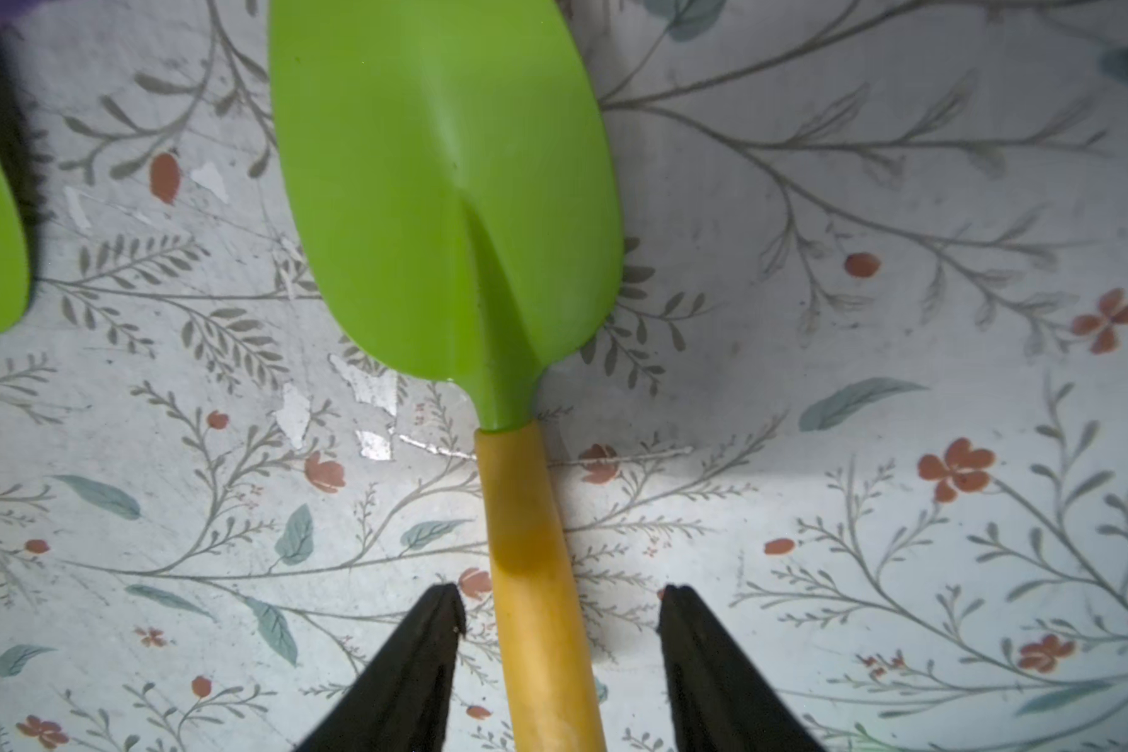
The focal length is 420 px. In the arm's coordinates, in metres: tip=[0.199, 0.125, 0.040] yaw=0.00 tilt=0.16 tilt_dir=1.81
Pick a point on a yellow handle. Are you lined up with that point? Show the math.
Yellow handle: at (542, 635)
Where the gripper would land: (571, 509)
Offset right in the picture ≈ -0.007 m
Offset up in the picture ≈ -0.019 m
Picture right, in the arm's axes = (cos(yaw), sin(yaw)) = (cos(0.00), sin(0.00)) = (1.000, 0.000)
Picture up, in the arm's axes = (-sin(yaw), cos(yaw)) = (0.000, 1.000)
Move = offset right × picture right + offset up × picture up = -0.007 × (1.000, 0.000) + (-0.019) × (0.000, 1.000) = (-0.007, -0.019) m
Target = tip + move = (0.199, 0.125) + (-0.007, -0.019) = (0.192, 0.106) m
Length of the move = √((-0.007)² + (-0.019)²) = 0.02025 m
Lined up (within 0.02 m)? 0.02025 ≥ 0.02, so no
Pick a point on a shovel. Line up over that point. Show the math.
Shovel: at (450, 178)
Where the gripper would land: (571, 509)
Offset right in the picture ≈ -0.027 m
Offset up in the picture ≈ 0.086 m
Picture right, in the arm's axes = (cos(yaw), sin(yaw)) = (cos(0.00), sin(0.00)) = (1.000, 0.000)
Picture up, in the arm's axes = (-sin(yaw), cos(yaw)) = (0.000, 1.000)
Move = offset right × picture right + offset up × picture up = -0.027 × (1.000, 0.000) + 0.086 × (0.000, 1.000) = (-0.027, 0.086) m
Target = tip + move = (0.199, 0.125) + (-0.027, 0.086) = (0.172, 0.211) m
Length of the move = √((-0.027)² + 0.086²) = 0.090 m
Lined up to begin with (within 0.02 m)? 0.090 ≥ 0.02, so no
